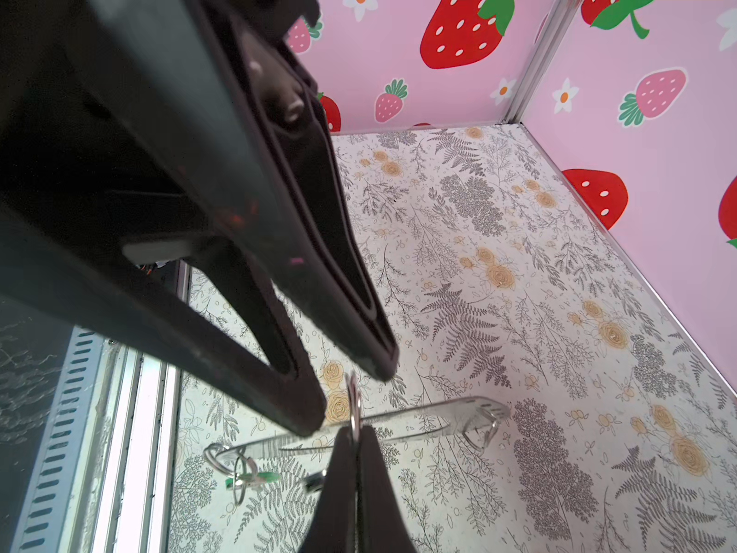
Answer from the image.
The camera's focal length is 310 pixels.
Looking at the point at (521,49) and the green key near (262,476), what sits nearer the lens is the green key near (262,476).
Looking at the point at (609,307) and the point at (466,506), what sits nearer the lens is the point at (466,506).
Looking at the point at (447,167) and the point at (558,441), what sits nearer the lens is the point at (558,441).
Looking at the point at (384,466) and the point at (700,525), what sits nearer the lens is the point at (384,466).
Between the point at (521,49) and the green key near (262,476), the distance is 33.8 in.
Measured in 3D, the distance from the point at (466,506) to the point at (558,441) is 5.5 in.
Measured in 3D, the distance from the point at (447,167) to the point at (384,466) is 24.7 in.
